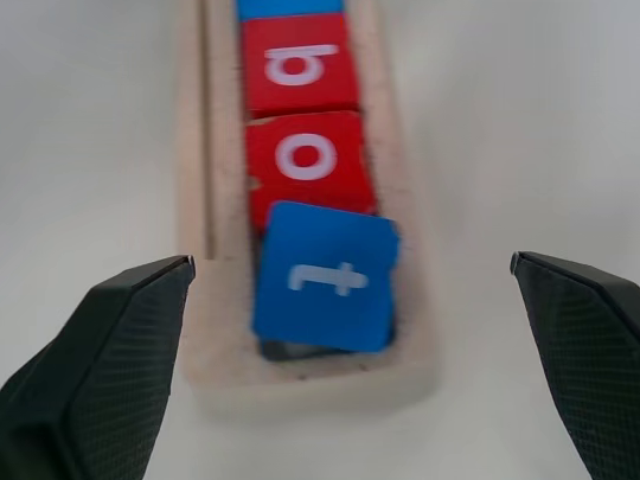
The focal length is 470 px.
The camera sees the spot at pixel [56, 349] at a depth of 2.5 inches.
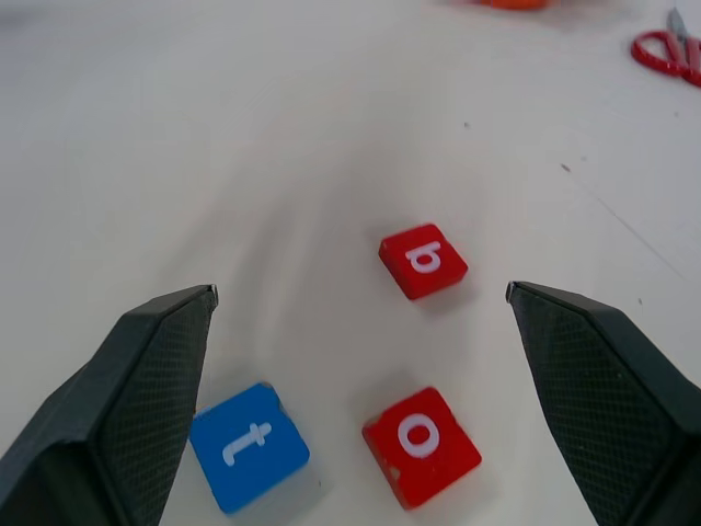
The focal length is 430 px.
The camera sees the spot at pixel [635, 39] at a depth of 13.3 inches.
